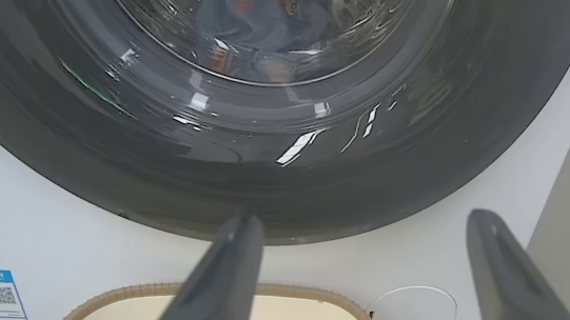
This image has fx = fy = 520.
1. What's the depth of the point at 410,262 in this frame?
About 0.518 m from the camera.
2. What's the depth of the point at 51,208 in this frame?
About 0.495 m from the camera.
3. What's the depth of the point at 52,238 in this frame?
About 0.515 m from the camera.
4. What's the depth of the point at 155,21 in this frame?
About 0.429 m from the camera.
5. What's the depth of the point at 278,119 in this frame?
About 0.439 m from the camera.
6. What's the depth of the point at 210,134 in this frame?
About 0.431 m from the camera.
